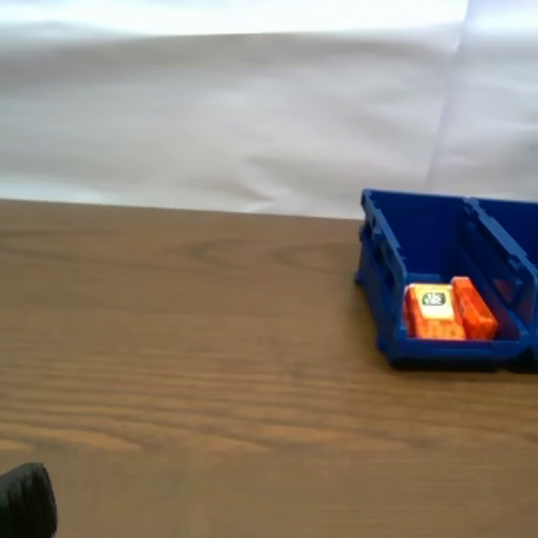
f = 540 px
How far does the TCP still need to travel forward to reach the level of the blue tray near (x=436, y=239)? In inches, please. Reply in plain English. The gripper's remaining advance to be level with the blue tray near (x=436, y=239) is 16.3 inches.
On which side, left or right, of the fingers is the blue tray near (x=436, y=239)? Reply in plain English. Measured against the claw, the blue tray near (x=436, y=239) lies right.
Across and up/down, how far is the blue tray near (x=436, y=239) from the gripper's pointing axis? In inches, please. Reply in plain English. The alignment correction needed for the blue tray near (x=436, y=239) in the gripper's own frame is 3.8 inches right and 3.9 inches down.
